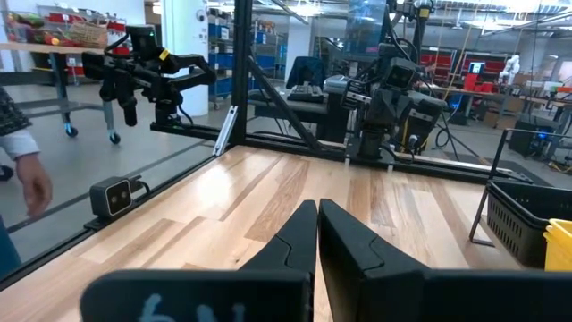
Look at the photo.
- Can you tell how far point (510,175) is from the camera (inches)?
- ~28.6in
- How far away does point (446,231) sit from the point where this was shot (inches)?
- ~18.3in
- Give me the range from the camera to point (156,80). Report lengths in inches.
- ~31.6in
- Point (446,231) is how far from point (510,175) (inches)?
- ~16.1in
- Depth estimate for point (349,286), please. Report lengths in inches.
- ~2.7in
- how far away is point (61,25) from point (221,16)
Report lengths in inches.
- ~103.4in
